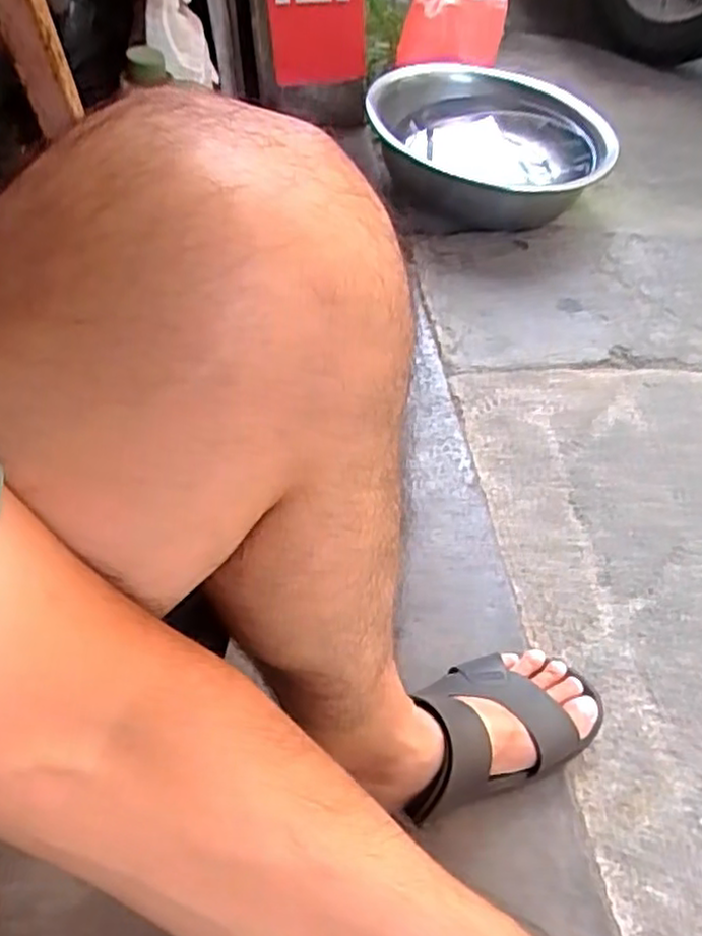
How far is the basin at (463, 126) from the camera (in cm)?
102.0
